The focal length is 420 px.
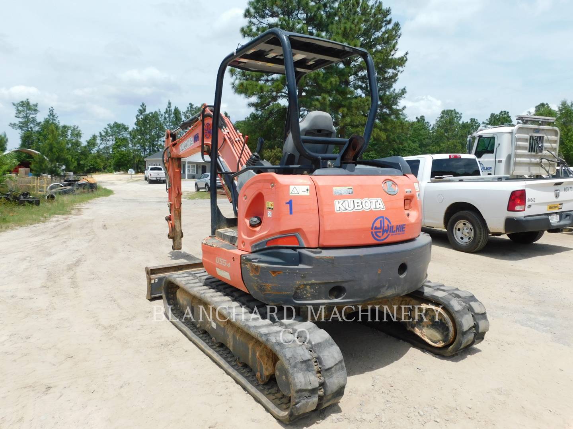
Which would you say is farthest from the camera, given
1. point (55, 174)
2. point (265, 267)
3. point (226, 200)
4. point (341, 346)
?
point (55, 174)

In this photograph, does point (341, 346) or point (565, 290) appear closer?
point (341, 346)

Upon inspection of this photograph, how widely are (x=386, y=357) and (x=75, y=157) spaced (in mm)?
64676

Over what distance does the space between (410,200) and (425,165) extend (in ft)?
21.1

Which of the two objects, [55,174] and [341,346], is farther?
[55,174]

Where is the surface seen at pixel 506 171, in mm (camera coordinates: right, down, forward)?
(5624, -1113, 10703)

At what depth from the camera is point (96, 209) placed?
56.4 ft

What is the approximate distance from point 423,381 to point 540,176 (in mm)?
9248

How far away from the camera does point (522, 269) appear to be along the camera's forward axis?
23.6ft

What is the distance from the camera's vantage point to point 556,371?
3736mm

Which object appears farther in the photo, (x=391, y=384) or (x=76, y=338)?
(x=76, y=338)

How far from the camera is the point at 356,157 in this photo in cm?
370

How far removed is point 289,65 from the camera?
3.38 meters

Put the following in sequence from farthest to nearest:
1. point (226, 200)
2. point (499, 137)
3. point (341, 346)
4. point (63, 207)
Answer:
point (226, 200) → point (63, 207) → point (499, 137) → point (341, 346)

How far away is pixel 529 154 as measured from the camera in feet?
34.4

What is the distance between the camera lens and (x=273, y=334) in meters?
3.10

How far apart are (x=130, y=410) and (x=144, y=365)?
2.34 feet

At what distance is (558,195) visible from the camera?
7.92 meters

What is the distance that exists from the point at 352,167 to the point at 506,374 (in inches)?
89.6

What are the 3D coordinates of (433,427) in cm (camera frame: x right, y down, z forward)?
(103, 150, 294)

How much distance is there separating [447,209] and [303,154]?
6239 millimetres

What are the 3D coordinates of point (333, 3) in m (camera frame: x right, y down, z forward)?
(2.41, -10.89, 21.62)

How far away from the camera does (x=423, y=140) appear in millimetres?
72125
